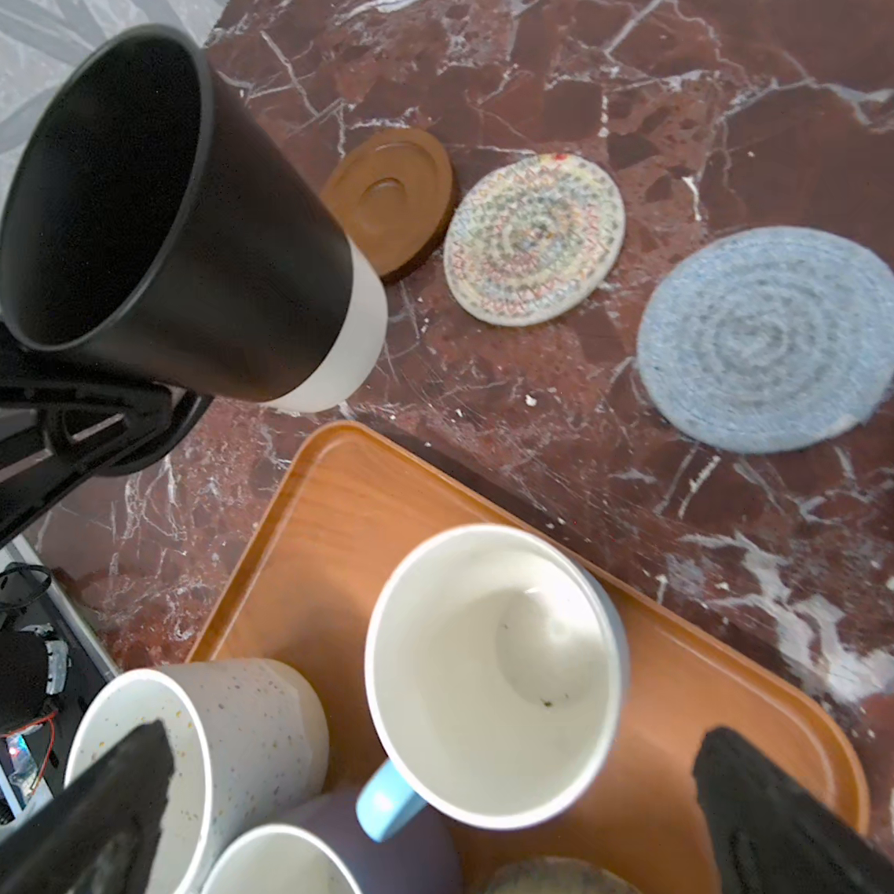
Query: Report the horizontal and vertical correction that brings the gripper in line with the black cup at [180, 268]. Round it. Reply in plain English.
Result: 0.06m to the left and 0.07m up, roughly.
Query: Looking at the fingertips, which is closer: the light blue cup at [494, 637] or the tray at [363, 500]? Reply in plain English.
Result: The light blue cup, it's closer.
Query: From the fingertips, how far forward (along the gripper axis) is the black cup at [180, 268]? Round it. Reply in plain English.
Result: The black cup at [180, 268]: 0.07m.
